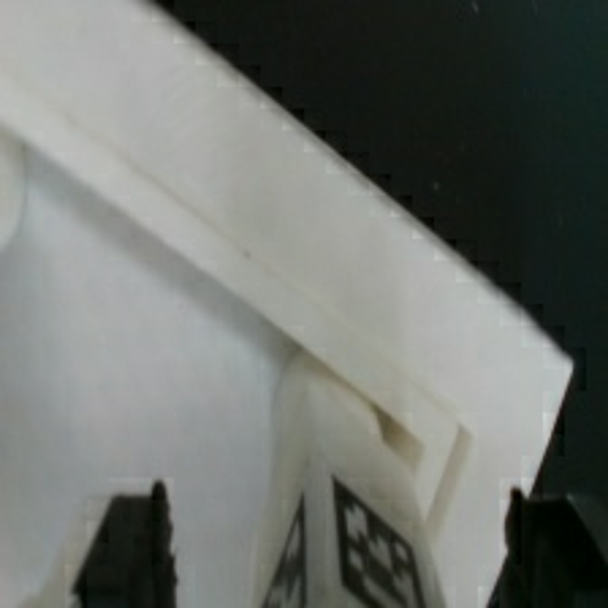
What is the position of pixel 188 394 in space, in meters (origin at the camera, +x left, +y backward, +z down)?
(0.038, -0.137, 0.017)

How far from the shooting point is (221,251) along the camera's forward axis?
10.4 centimetres

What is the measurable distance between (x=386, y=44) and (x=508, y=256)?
0.177 feet

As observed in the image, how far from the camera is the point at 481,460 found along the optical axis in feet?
0.38

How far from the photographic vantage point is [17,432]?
137mm

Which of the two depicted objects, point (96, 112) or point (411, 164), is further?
point (411, 164)

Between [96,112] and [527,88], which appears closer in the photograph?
[96,112]

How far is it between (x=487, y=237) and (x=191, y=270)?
0.301 ft

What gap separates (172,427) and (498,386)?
9.7 cm

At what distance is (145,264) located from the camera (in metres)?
0.13

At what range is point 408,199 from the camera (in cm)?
13.1

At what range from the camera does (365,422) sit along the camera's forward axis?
0.11m

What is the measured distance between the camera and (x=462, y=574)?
0.12m

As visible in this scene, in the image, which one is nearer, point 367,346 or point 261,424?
point 367,346

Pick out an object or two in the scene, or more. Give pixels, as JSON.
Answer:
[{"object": "short white tagged leg", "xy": [348, 522]}]

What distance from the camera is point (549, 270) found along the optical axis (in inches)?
5.39

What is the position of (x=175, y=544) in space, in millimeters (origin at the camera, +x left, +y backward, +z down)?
(45, -145, 47)

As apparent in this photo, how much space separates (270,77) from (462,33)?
56 millimetres
